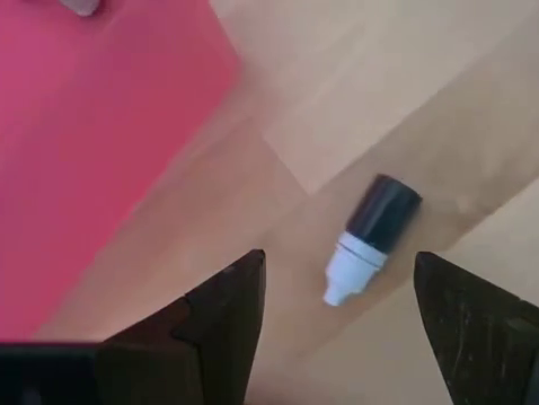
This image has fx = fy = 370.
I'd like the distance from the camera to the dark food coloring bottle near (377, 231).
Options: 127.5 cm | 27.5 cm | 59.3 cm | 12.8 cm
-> 12.8 cm
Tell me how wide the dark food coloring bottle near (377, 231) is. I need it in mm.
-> 18 mm.
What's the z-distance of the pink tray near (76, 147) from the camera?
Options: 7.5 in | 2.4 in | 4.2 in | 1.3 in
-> 7.5 in
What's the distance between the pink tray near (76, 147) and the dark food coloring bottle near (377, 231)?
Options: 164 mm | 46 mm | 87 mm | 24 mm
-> 164 mm
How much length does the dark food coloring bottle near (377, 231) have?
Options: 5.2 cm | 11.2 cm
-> 5.2 cm
